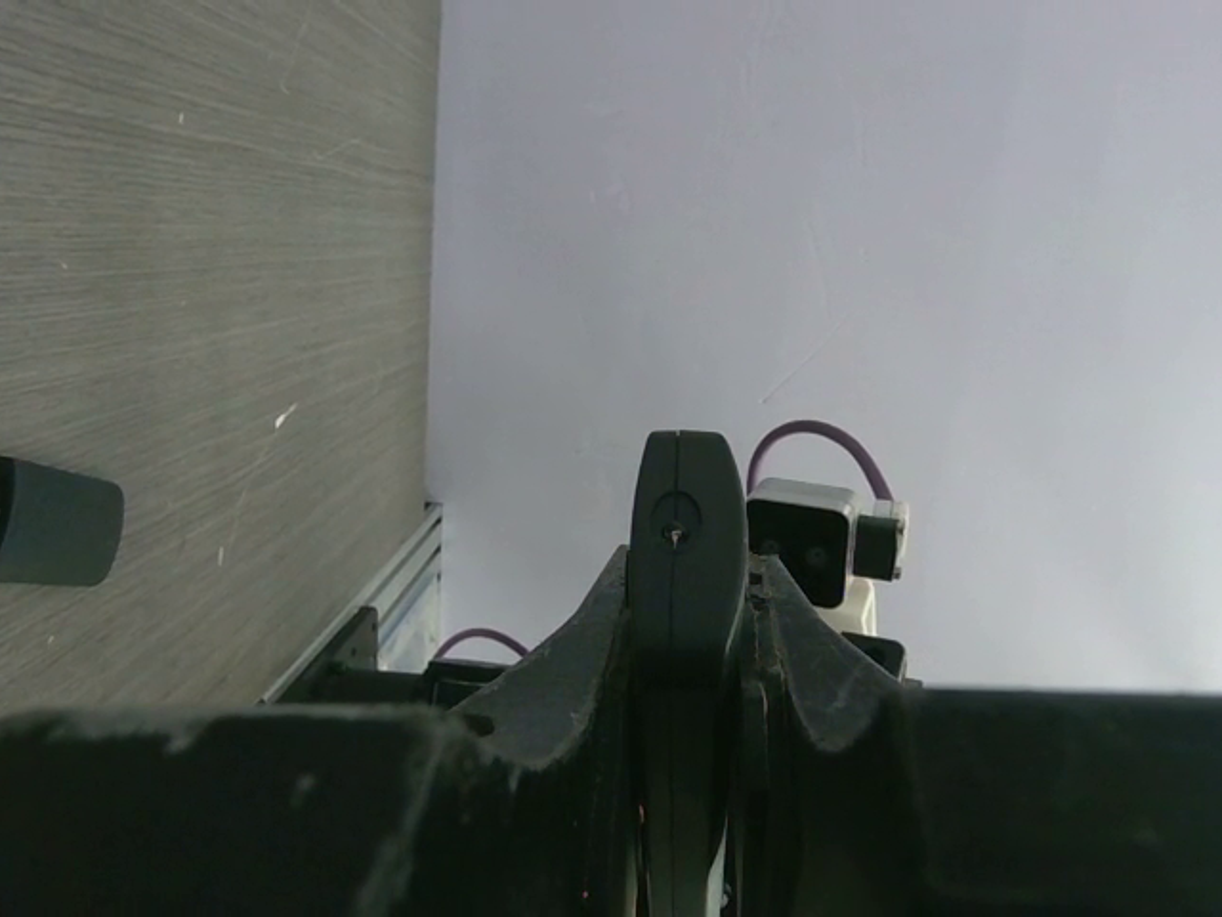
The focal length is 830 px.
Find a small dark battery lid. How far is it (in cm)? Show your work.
Position in the image: (50, 520)
Opposite edges: (39, 582), (60, 470)
Apparent size = sqrt((60 - 39)^2 + (582 - 470)^2) = 114 px
Physical size: about 3.7 cm
Depth = focal length * physical size / apparent size = 830 * 3.7 / 114 = 26.9 cm
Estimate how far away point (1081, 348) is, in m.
0.803
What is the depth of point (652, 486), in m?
0.104
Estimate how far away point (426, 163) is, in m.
0.665
